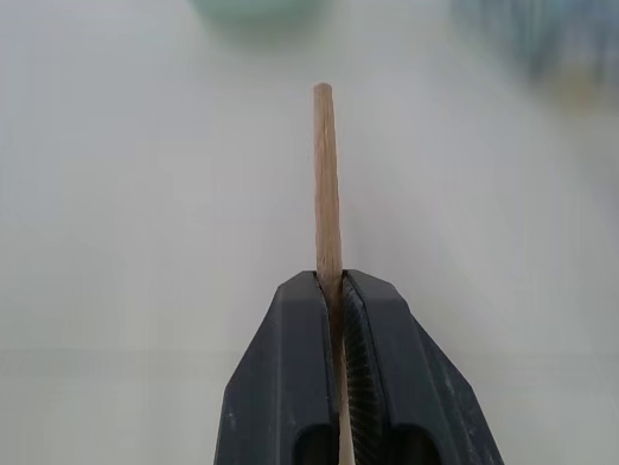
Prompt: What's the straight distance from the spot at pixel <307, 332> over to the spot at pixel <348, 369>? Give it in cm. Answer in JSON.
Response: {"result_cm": 1.6}

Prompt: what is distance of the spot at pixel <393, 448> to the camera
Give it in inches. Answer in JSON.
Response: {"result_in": 2.3}

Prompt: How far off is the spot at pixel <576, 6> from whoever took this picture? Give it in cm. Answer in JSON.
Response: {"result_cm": 30.1}

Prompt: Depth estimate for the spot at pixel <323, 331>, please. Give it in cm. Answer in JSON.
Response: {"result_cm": 7.0}

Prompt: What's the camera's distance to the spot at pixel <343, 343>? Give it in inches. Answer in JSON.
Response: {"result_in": 3.4}

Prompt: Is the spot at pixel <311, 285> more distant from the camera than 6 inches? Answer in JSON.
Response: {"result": false}

